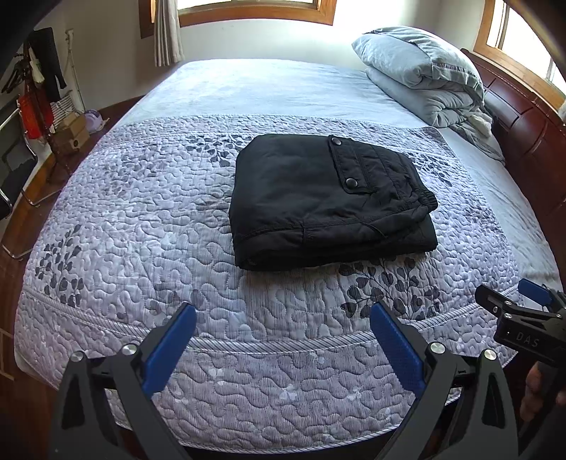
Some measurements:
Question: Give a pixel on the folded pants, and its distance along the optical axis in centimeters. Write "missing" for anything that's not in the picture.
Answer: (329, 202), 28.8 cm

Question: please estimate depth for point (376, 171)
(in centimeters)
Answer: roughly 32.0 cm

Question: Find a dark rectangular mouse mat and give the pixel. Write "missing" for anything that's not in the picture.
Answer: missing

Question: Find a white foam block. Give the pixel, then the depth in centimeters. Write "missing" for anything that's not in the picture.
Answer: missing

